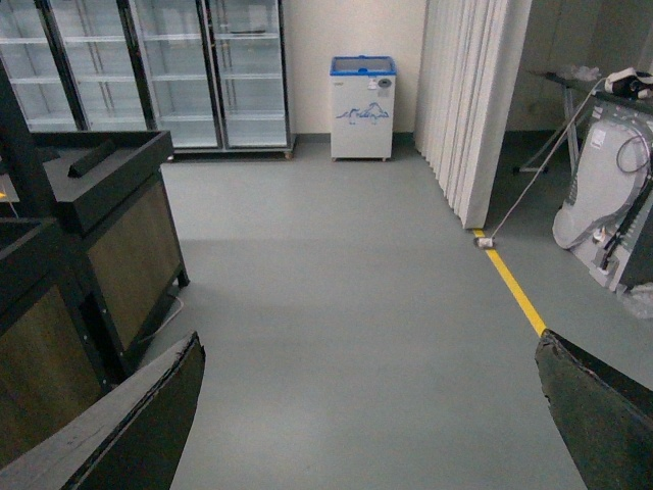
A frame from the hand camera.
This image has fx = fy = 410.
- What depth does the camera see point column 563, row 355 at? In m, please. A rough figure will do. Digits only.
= 0.09
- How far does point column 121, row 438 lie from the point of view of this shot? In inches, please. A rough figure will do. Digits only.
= 3
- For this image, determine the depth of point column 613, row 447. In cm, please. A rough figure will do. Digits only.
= 8
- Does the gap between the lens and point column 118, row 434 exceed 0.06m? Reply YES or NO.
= YES.
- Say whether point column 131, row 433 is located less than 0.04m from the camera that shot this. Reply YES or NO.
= NO.
